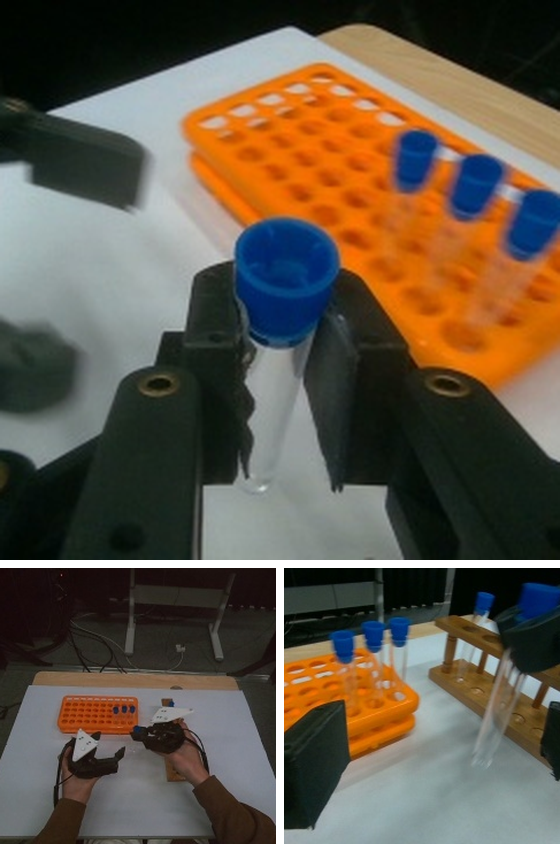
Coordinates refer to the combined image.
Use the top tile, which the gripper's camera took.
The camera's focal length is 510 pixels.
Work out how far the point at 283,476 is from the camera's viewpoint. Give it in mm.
222 millimeters
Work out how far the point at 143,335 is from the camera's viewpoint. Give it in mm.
270 millimeters
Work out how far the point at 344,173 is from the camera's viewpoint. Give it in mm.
284 millimeters
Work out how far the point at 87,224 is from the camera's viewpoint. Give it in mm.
328 millimeters
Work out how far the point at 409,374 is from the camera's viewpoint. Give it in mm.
76 millimeters
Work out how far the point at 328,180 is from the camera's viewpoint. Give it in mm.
290 millimeters
